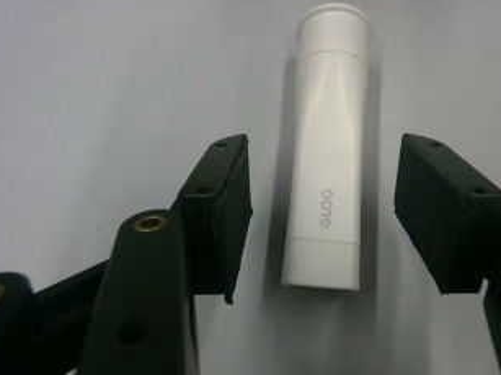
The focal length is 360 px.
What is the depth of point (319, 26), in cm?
11.5
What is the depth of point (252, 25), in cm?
14.6
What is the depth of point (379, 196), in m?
0.118
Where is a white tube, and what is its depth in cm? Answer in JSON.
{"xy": [323, 230], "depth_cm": 9.3}
